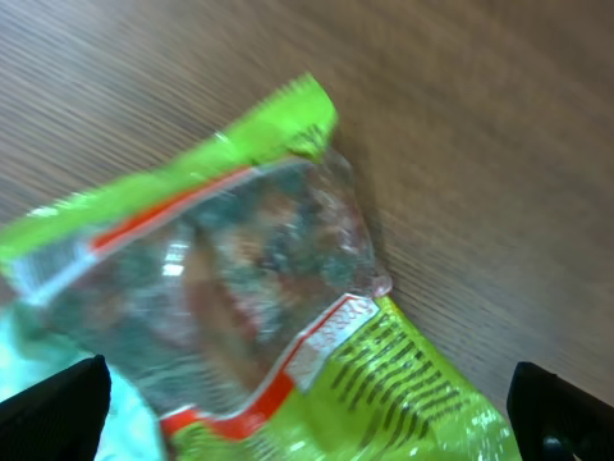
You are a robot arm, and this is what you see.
The point at <587, 366> has a depth from the camera of 20.2 centimetres.
Comparing the point at <553, 176> with the point at <210, 345>, the nearer to the camera is the point at <210, 345>.
Measured from the camera, the point at <586, 196> is 18.6 centimetres away.
